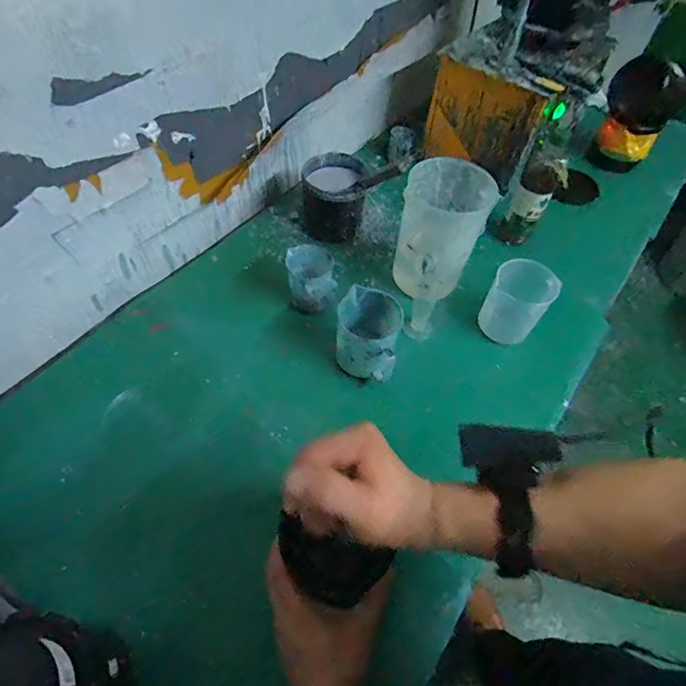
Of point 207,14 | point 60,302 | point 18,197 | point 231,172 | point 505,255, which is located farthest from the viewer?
point 505,255

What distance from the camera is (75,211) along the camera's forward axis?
0.600 m

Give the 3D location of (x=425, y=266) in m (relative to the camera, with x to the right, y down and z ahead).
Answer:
(0.128, -0.117, 0.667)

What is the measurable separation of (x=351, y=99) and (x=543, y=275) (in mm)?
578

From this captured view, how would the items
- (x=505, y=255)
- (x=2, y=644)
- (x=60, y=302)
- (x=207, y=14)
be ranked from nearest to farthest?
1. (x=2, y=644)
2. (x=207, y=14)
3. (x=60, y=302)
4. (x=505, y=255)

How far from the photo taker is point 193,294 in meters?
0.757

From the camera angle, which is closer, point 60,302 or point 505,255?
point 60,302

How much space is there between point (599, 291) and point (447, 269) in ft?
1.500

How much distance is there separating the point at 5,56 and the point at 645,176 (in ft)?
3.969

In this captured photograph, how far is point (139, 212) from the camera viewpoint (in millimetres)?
681

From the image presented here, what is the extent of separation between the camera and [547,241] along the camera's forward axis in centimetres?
93.9

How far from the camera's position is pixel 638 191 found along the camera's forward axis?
3.440 feet

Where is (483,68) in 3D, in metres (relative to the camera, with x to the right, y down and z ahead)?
(0.268, -0.523, 0.825)

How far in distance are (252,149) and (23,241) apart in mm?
408

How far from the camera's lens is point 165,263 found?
779 millimetres

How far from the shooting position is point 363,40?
0.879m

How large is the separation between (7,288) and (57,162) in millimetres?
188

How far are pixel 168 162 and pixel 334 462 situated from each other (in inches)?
23.01

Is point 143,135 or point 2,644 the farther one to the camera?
point 143,135

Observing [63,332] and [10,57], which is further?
[63,332]

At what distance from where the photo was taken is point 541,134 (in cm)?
84.4

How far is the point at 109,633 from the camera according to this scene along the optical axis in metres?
0.494

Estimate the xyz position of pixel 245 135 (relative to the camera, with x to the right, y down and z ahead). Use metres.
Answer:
(-0.173, -0.369, 0.770)
